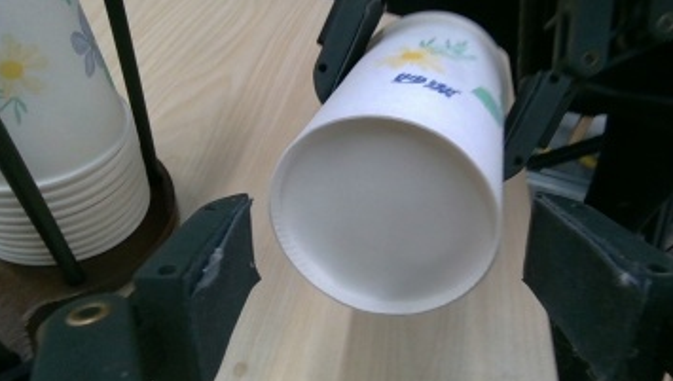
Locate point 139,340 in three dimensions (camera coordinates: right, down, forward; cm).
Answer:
(-3.0, 2.3, 6.4)

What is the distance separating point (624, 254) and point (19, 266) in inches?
8.63

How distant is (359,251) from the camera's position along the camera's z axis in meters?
0.100

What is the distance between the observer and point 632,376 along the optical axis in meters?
0.067

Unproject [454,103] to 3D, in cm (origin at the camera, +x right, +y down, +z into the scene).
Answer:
(2.7, -2.0, 9.3)

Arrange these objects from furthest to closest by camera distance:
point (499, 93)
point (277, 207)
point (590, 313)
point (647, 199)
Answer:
point (647, 199), point (499, 93), point (277, 207), point (590, 313)

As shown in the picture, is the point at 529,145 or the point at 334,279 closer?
the point at 334,279

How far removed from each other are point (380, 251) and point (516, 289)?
172 millimetres

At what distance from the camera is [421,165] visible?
86mm

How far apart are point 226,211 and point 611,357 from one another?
78mm

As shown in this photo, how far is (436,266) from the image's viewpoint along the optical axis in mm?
95

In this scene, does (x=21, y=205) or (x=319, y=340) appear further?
(x=319, y=340)

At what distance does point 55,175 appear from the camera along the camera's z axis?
6.02 inches

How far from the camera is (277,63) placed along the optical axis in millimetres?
349

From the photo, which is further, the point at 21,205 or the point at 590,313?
the point at 21,205

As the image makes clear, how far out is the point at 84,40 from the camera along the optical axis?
0.475 ft

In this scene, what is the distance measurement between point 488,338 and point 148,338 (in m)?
0.187

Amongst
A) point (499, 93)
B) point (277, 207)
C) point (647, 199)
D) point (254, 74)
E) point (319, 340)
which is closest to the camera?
point (277, 207)

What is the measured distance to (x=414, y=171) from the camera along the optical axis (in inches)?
3.41

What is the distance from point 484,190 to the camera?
0.274 ft

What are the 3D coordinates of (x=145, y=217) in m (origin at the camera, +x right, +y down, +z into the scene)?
(-0.096, 0.013, 0.209)

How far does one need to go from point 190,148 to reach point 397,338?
6.68 inches

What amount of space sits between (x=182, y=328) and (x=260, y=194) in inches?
7.21
